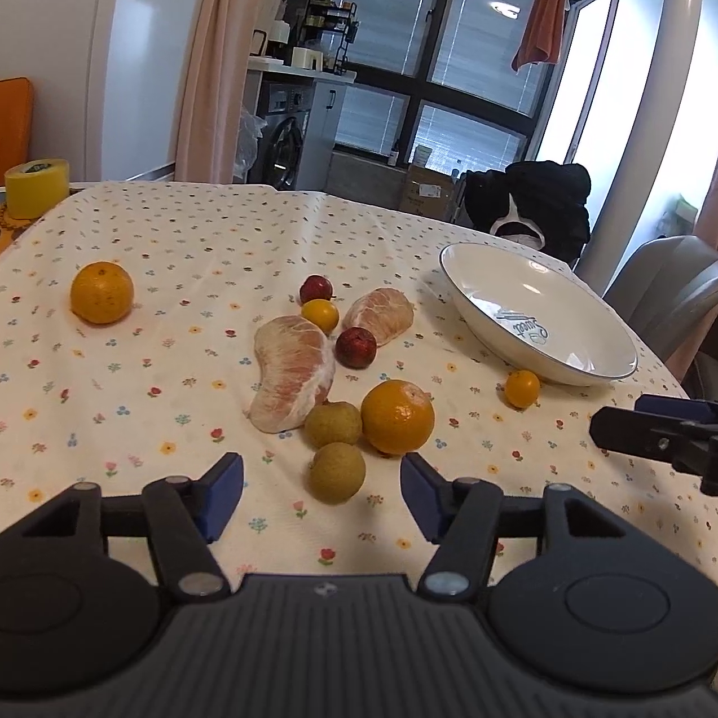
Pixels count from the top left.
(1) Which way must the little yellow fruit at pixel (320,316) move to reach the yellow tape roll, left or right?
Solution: Left
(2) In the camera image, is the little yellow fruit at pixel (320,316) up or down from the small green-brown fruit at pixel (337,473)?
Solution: Up
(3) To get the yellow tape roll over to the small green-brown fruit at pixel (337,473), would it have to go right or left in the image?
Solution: Right
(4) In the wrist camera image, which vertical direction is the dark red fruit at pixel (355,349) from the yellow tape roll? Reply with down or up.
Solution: Down
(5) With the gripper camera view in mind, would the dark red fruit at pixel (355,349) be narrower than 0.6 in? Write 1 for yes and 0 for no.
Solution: 0
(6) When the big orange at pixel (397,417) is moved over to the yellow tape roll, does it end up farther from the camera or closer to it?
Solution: Farther
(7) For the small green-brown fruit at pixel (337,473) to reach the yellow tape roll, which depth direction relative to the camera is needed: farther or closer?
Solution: Farther
